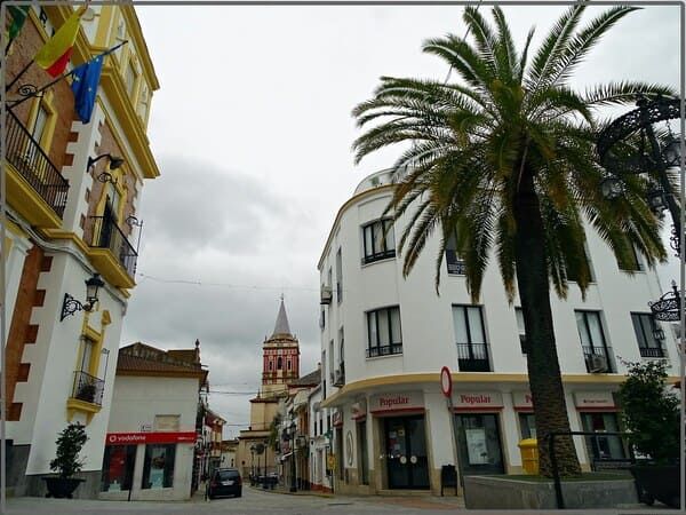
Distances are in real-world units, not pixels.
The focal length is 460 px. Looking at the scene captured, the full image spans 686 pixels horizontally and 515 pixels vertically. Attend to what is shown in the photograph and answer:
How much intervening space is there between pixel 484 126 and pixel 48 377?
1066 cm

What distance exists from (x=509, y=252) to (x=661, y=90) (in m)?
4.94

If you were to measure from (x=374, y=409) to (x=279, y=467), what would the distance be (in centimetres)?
5693

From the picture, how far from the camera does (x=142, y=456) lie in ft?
70.2

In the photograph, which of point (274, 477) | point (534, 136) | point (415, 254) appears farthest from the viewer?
point (274, 477)

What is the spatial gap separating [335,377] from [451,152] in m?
15.1

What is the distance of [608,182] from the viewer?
26.1 feet

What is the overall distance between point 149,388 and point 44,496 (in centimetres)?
1409

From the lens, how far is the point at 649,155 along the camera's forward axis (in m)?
9.18

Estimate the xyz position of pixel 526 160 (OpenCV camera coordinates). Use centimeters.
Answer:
(404, -213, 1016)

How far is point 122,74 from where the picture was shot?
13648 millimetres

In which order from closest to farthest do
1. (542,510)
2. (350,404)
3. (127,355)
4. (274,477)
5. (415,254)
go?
(542,510)
(415,254)
(350,404)
(127,355)
(274,477)

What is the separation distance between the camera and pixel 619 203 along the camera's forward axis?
10219 mm

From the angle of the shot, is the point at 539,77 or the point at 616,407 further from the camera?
the point at 616,407

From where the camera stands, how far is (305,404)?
3931 cm

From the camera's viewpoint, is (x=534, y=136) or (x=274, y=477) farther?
(x=274, y=477)

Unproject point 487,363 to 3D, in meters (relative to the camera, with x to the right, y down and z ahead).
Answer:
(6.04, 4.41, 19.27)

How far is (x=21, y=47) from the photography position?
9.18 meters

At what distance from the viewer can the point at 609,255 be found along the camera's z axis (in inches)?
902

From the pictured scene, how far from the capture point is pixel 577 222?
11453 mm

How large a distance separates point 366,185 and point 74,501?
59.5 ft

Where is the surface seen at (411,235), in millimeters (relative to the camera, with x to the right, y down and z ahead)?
(3024, -991, 20516)

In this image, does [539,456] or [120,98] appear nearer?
[539,456]
